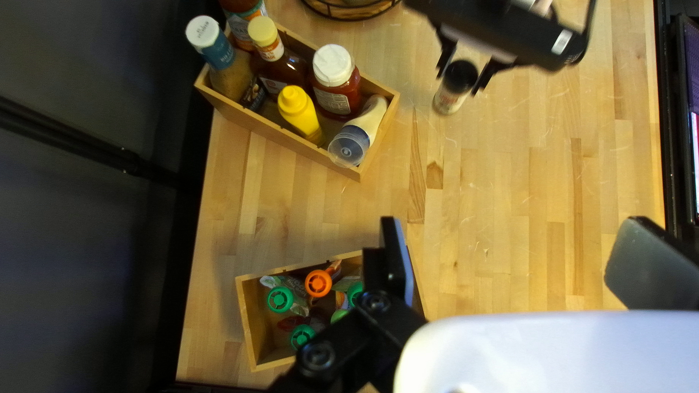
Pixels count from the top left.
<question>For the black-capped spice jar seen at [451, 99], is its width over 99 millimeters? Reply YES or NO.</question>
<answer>NO</answer>
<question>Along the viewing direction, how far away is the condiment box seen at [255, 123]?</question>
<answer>608 millimeters</answer>
